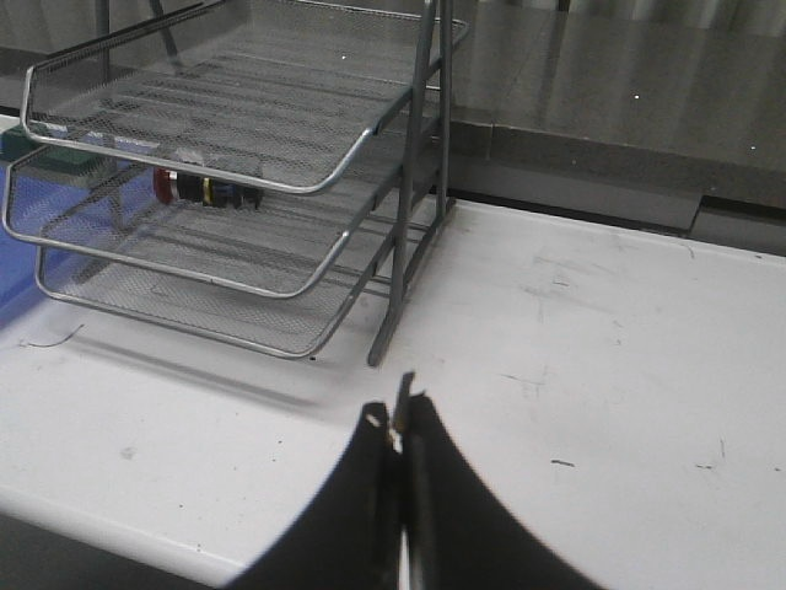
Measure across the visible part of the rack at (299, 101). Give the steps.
Physical span ≈ 35.5 cm
Opposite edges: (39, 148), (445, 186)
Apparent span = sqrt((445 - 39)^2 + (186 - 148)^2) = 408 px
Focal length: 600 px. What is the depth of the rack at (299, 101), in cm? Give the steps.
Depth = focal length * physical span / apparent span = 600 * 35.5 / 408 = 52.2 cm
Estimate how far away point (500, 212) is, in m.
0.691
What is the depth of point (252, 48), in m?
0.608
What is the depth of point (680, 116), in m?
0.692
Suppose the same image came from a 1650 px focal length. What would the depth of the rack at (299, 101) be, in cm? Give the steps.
Depth = focal length * physical span / apparent span = 1650 * 35.5 / 408 = 143.6 cm
